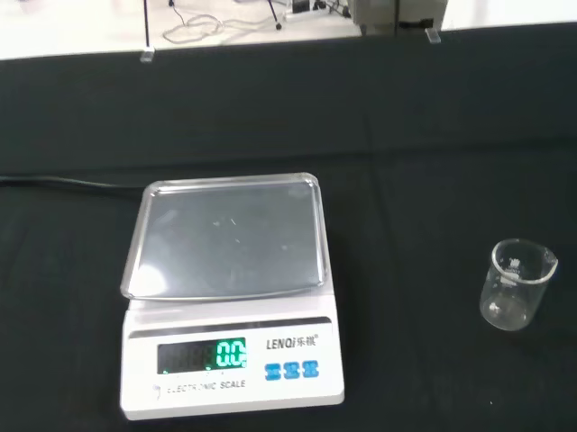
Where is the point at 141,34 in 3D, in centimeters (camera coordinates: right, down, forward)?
(-72.2, -88.6, 269.0)

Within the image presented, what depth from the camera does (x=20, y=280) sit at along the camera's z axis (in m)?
0.60

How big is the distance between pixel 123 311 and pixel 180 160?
0.25 metres

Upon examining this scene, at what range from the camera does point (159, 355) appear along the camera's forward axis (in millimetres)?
476

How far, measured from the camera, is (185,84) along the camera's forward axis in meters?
0.88

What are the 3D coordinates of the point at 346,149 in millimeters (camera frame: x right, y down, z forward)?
(75, -91, 740)

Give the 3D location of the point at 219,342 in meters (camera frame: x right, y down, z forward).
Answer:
(-0.062, 0.109, 0.479)

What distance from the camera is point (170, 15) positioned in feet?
9.31

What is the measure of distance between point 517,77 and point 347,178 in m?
0.36

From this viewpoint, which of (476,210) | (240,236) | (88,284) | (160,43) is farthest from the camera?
(160,43)

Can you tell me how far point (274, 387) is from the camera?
1.531 feet

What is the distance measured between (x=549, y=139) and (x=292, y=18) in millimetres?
2248

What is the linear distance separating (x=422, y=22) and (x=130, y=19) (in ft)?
4.75

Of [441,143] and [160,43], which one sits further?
[160,43]

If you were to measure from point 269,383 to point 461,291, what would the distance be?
22.4cm

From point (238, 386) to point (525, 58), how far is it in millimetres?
720

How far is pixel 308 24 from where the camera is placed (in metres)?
2.72

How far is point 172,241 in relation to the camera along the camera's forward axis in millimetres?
533

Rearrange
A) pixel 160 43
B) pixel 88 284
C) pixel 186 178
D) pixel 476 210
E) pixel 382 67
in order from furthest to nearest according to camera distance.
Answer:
pixel 160 43
pixel 382 67
pixel 186 178
pixel 476 210
pixel 88 284

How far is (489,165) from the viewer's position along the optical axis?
0.71 metres

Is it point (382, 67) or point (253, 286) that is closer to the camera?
point (253, 286)

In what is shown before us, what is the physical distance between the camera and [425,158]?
720 millimetres
